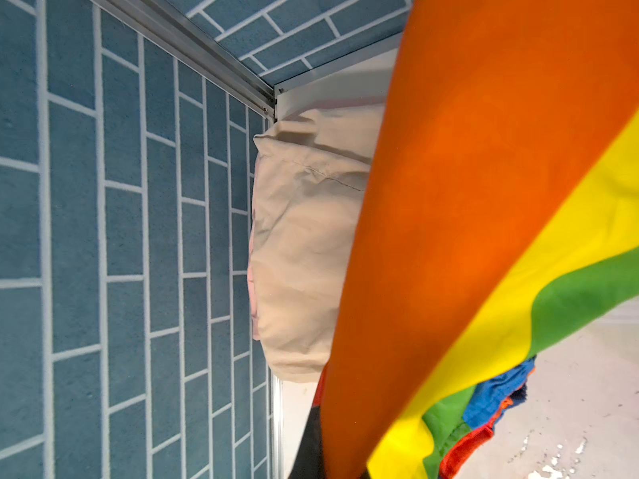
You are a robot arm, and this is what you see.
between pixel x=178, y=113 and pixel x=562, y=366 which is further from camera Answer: pixel x=178, y=113
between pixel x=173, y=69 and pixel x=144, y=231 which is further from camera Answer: pixel x=173, y=69
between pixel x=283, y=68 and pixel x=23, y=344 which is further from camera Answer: pixel x=283, y=68
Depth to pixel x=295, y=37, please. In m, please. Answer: 0.389
